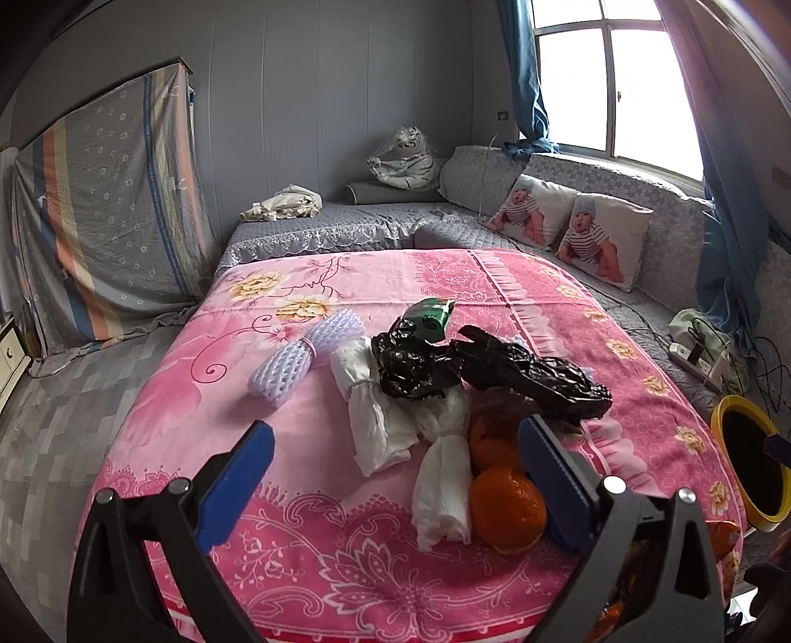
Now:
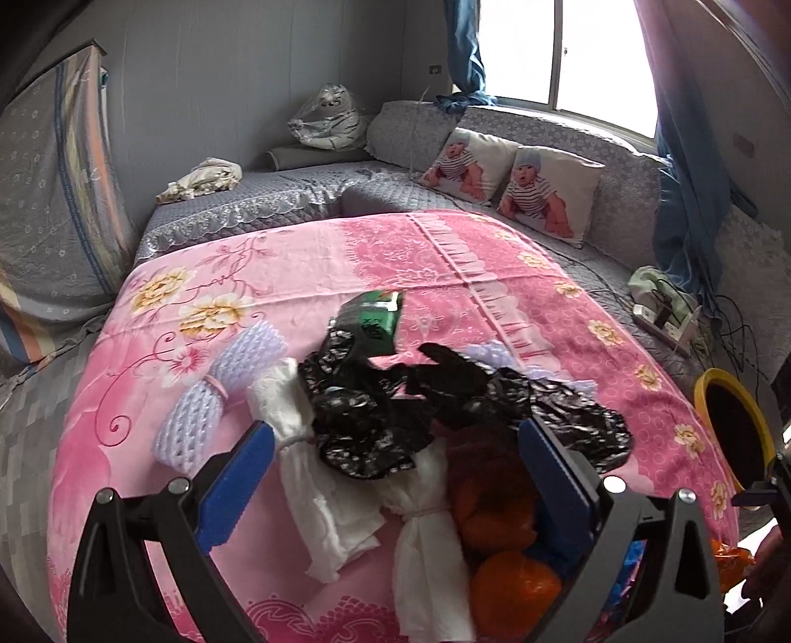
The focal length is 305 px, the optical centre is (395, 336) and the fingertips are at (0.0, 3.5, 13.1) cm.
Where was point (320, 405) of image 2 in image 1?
[387, 354]
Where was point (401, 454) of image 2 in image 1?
[436, 388]
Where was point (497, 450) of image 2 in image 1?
[507, 409]
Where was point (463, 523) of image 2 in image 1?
[473, 444]
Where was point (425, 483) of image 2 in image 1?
[451, 413]
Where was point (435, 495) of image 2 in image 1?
[457, 422]
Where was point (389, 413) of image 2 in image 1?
[433, 371]
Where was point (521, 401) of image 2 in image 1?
[521, 361]
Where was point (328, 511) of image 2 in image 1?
[381, 412]
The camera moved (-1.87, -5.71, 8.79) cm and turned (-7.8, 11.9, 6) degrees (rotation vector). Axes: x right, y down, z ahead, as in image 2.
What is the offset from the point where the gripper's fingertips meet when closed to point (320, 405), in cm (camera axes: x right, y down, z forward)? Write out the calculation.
Same point in image 1: (387, 354)
Lens distortion: small
Without the rotation = (387, 354) rotated by (7.8, -11.9, -6) degrees = (322, 316)
Disparity in y = 316 - 405 = -89 px
Pixels from centre = 316 - 336 = -20 px
Depth = (focal length × move down - pixels from centre × move ahead) / disparity = (305 × (-5.71) - (-20) × 8.79) / (-89) = (-1741.55 - (-175.8)) / (-89) = -1565.75 / (-89) = 17.6 cm
Right of the camera ≈ -4.5 cm
Down from the camera ≈ 4.1 cm
From the fingertips = (right, down, depth) - fingertips = (-4.5, 4.1, 17.6) - (0.0, 3.5, 13.1) = (-4.5, 0.6, 4.5) cm
Between the fingers? no
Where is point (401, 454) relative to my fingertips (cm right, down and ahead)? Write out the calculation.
Same point in image 1: (436, 388)
Lens distortion: small
Without the rotation = (436, 388) rotated by (7.8, -11.9, -6) degrees = (375, 345)
Disparity in y = 345 - 454 = -109 px
Pixels from centre = 345 - 336 = 9 px
Depth = (focal length × move down - pixels from centre × move ahead) / disparity = (305 × (-5.71) - 9 × 8.79) / (-109) = (-1741.55 - 79.11) / (-109) = -1820.66 / (-109) = 16.7 cm
Right of the camera ≈ 0.3 cm
Down from the camera ≈ 6.8 cm
From the fingertips = (right, down, depth) - fingertips = (0.3, 6.8, 16.7) - (0.0, 3.5, 13.1) = (0.3, 3.3, 3.6) cm
Between the fingers? no
